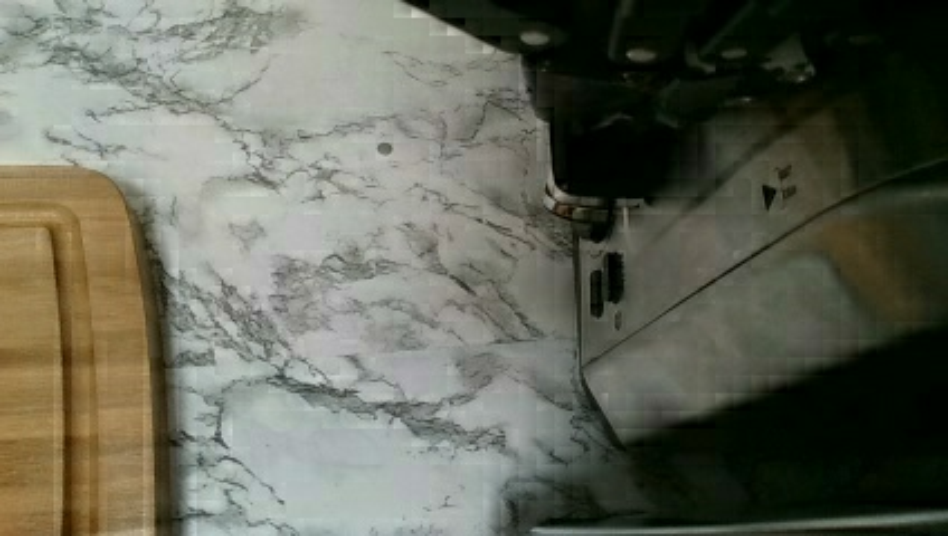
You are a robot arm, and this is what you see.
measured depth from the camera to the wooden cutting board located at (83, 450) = 0.212 m
